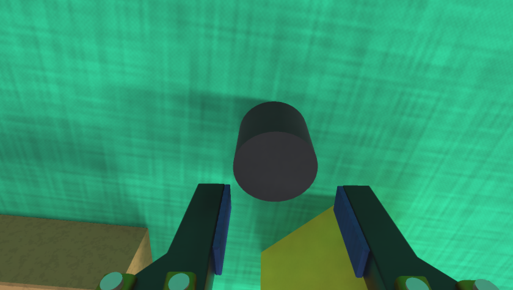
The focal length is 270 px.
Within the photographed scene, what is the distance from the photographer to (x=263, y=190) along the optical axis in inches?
3.47

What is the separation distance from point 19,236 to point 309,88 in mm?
139

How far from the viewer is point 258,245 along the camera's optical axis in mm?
136

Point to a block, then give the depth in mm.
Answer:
(310, 260), 111 mm

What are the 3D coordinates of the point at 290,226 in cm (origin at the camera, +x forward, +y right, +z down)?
(12.9, 1.6, 3.8)

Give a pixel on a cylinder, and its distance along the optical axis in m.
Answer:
[274, 153], 0.081 m

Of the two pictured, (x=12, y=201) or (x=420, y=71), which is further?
(x=12, y=201)

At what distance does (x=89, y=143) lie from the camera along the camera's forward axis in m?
0.11

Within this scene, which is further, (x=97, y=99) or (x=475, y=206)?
(x=475, y=206)

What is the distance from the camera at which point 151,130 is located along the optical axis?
106 mm

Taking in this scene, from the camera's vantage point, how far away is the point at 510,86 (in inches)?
3.70

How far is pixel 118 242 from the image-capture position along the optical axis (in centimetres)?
12.3

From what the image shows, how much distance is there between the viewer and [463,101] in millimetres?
97

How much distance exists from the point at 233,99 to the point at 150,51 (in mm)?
32

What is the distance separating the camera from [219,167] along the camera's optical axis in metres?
0.11

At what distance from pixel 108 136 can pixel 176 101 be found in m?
0.03

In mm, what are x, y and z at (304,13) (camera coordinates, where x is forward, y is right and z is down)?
(85, 15, -41)

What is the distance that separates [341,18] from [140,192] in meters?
0.10
